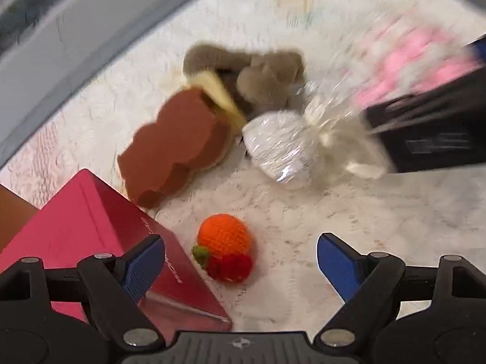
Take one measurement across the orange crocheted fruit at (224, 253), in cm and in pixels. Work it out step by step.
Real span ≈ 4.9 cm
Edge pixels: (215, 280), (236, 218)
Span in the image = √((236 - 215)² + (280 - 218)²) = 65 px
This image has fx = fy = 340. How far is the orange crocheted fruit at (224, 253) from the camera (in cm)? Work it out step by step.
Depth = focal length · real span / span in the image = 340 · 4.9 / 65 = 25.6 cm
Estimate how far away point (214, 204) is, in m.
0.30
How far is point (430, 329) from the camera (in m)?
0.06
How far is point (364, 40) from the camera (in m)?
0.18
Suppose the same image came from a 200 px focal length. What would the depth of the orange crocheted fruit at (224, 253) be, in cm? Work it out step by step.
Depth = focal length · real span / span in the image = 200 · 4.9 / 65 = 15.1 cm
